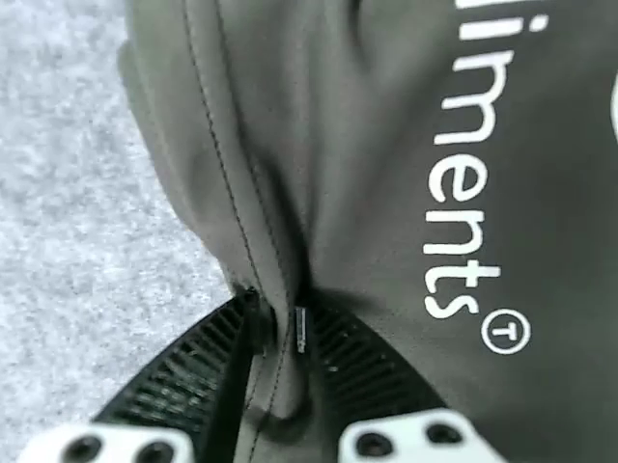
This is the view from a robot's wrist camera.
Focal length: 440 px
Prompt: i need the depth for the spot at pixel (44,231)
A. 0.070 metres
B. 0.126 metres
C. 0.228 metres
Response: B

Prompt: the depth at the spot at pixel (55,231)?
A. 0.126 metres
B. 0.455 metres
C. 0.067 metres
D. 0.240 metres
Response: A

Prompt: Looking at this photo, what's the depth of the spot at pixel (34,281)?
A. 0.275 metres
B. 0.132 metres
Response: B

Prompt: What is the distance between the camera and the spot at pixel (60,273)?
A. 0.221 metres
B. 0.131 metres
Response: B

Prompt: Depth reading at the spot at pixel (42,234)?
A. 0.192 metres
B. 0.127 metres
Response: B

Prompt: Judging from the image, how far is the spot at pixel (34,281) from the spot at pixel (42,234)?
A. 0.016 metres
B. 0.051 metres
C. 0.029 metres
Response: A

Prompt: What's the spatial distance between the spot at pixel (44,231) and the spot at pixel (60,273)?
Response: 0.013 metres

